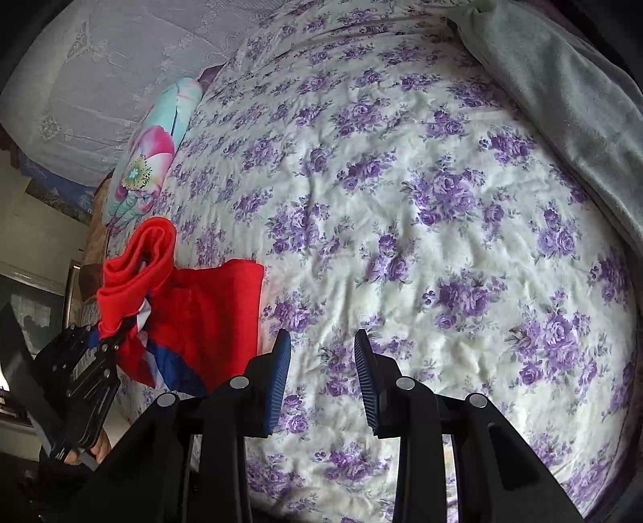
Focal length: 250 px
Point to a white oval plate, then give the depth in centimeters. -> not in view
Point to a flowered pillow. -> [145, 160]
